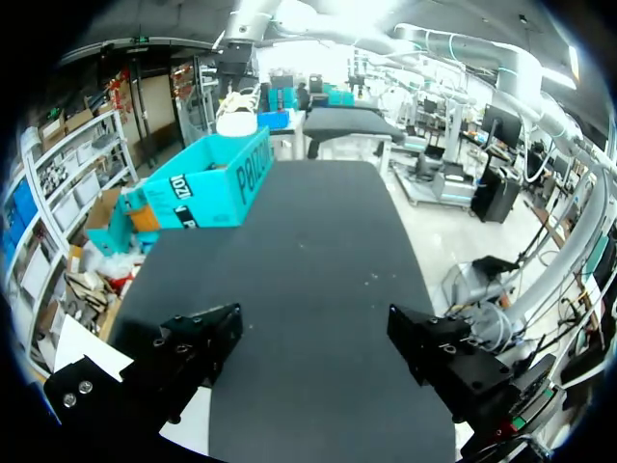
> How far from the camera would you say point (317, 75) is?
Approx. 3.279 m
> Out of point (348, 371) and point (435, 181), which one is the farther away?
Point (435, 181)
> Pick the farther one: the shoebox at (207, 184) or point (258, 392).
The shoebox at (207, 184)
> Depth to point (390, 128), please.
Approx. 1.323 m
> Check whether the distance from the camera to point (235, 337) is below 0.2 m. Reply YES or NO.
YES
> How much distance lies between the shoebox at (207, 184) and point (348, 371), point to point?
Approx. 0.450 m
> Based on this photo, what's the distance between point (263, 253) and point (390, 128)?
Approx. 1.426 m
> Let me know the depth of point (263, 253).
Approx. 0.423 m
